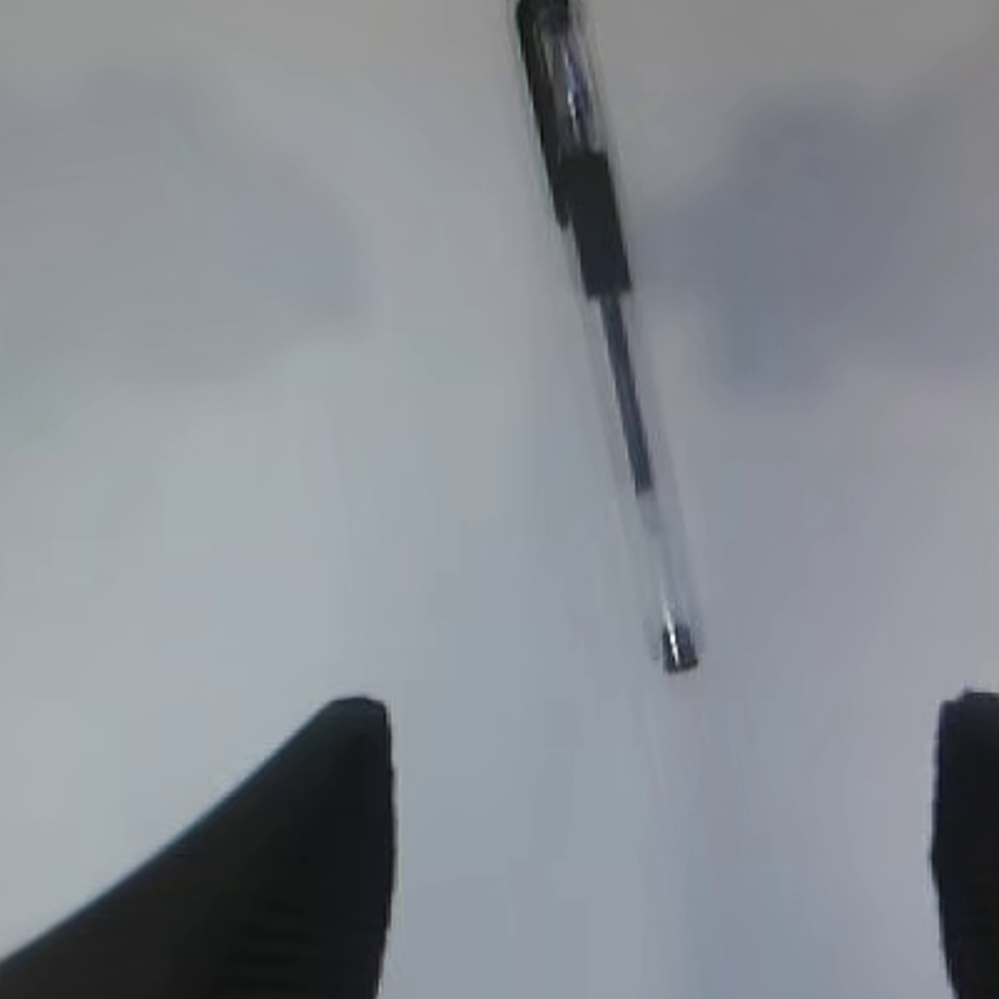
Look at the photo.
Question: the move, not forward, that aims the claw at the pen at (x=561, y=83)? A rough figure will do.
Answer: left 1 inch and up 2 inches

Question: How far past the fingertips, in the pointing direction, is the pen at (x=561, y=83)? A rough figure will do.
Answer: 7 inches

